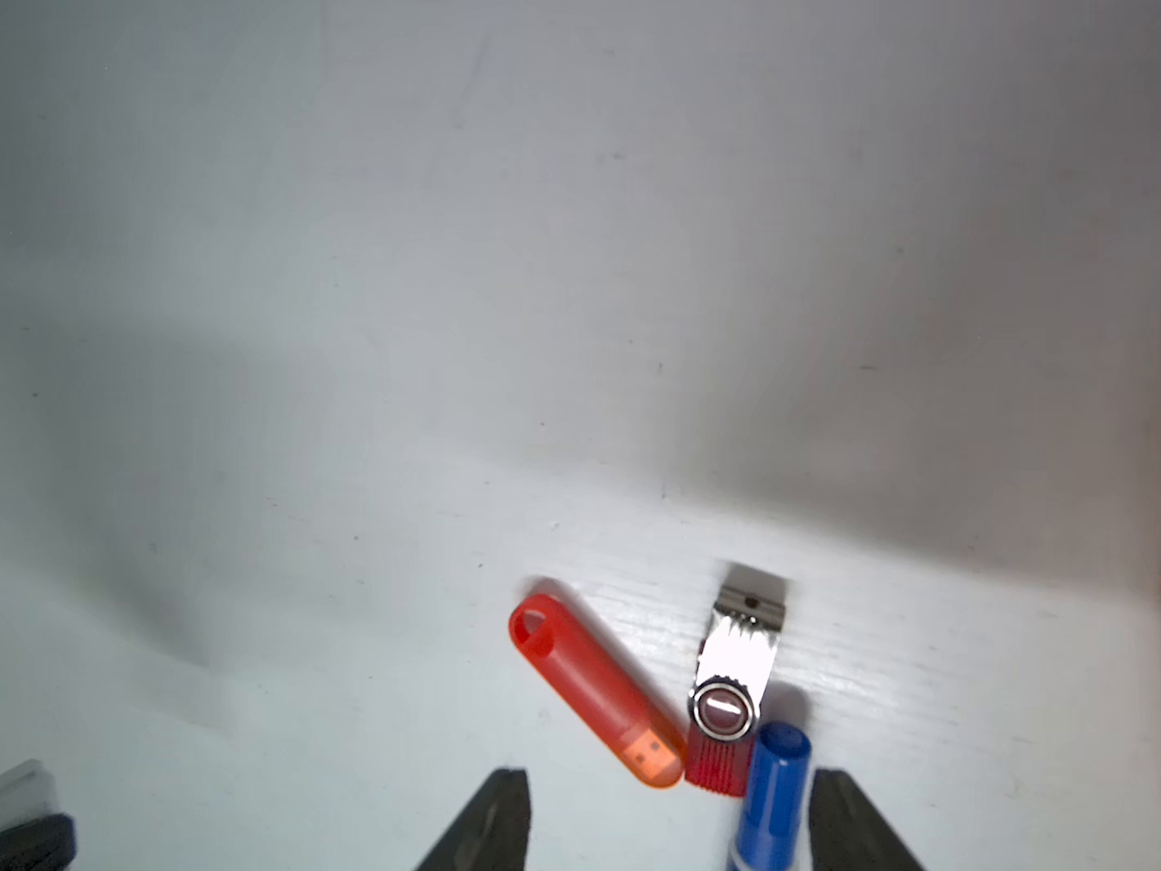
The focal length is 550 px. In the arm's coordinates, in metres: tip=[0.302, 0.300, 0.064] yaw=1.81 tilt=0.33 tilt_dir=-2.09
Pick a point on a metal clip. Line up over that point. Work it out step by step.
Metal clip: pixel (735, 679)
Where the gripper would land: (703, 646)
Offset right in the image ≈ 0.009 m
Offset up in the image ≈ -0.006 m
Image right, in the arm's axes = (cos(yaw), sin(yaw)) = (cos(1.81), sin(1.81)) = (-0.237, 0.972)
Image up, in the arm's axes = (-sin(yaw), cos(yaw)) = (-0.972, -0.237)
Move = offset right × image right + offset up × image up = 0.009 × (-0.237, 0.972) + (-0.006) × (-0.972, -0.237) = (0.004, 0.010) m
New position = tip + move = (0.302, 0.300) + (0.004, 0.010) = (0.306, 0.310) m
Distance to move = √(0.004² + 0.010²) = 0.011 m
Lined up before the move (within 0.02 m)? 0.011 < 0.02, so yes
